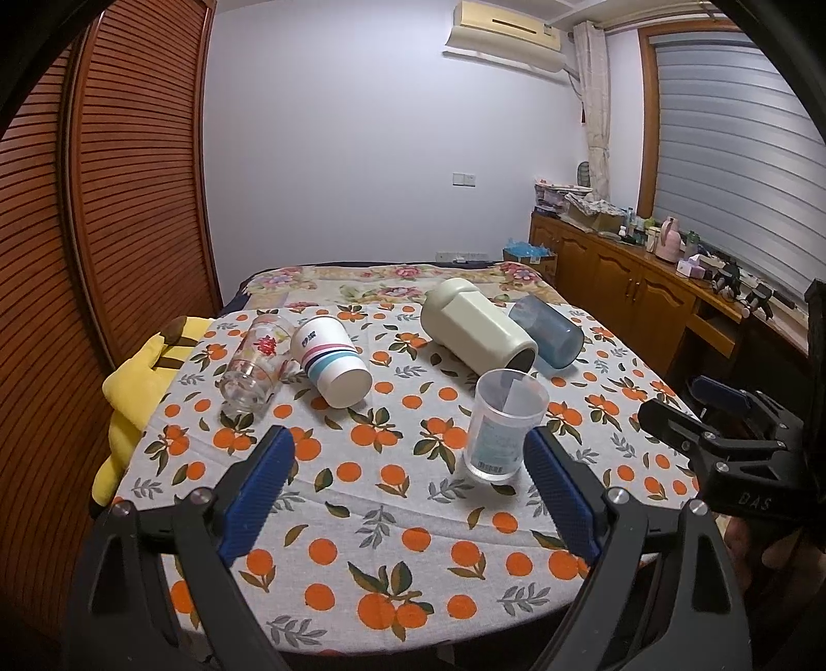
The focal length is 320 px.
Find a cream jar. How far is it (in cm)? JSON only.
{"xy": [478, 331], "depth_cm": 33.8}
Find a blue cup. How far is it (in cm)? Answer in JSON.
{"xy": [547, 331], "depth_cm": 38.0}
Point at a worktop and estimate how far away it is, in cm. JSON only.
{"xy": [362, 516], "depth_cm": 21.1}
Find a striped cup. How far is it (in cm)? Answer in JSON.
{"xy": [331, 359], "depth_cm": 29.7}
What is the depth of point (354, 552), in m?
0.185
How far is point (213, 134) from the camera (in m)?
1.526
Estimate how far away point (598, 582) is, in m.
0.042
